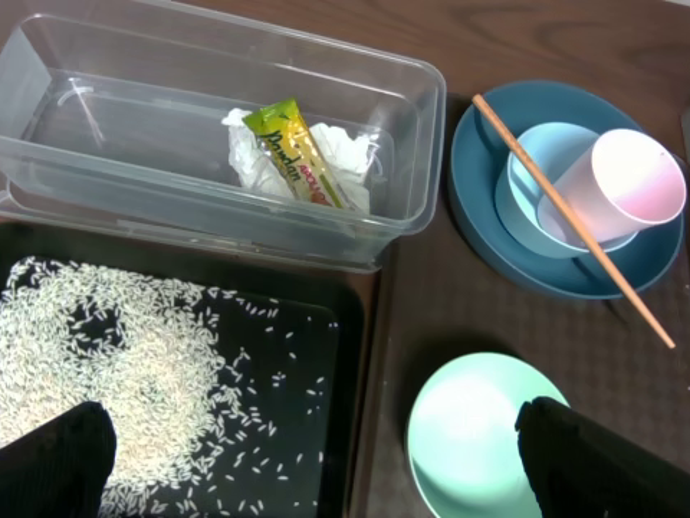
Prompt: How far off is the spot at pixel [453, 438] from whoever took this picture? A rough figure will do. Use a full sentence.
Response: The spot at pixel [453, 438] lies at roughly 13 inches from the camera.

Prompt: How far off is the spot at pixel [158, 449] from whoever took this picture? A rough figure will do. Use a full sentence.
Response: The spot at pixel [158, 449] lies at roughly 12 inches from the camera.

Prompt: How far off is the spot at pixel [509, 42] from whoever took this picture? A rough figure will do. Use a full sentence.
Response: The spot at pixel [509, 42] lies at roughly 20 inches from the camera.

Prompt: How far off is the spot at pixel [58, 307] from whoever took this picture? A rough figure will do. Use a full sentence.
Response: The spot at pixel [58, 307] lies at roughly 13 inches from the camera.

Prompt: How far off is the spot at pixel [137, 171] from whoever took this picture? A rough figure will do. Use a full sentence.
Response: The spot at pixel [137, 171] lies at roughly 11 inches from the camera.

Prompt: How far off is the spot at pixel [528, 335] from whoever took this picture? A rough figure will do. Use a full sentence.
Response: The spot at pixel [528, 335] lies at roughly 15 inches from the camera.

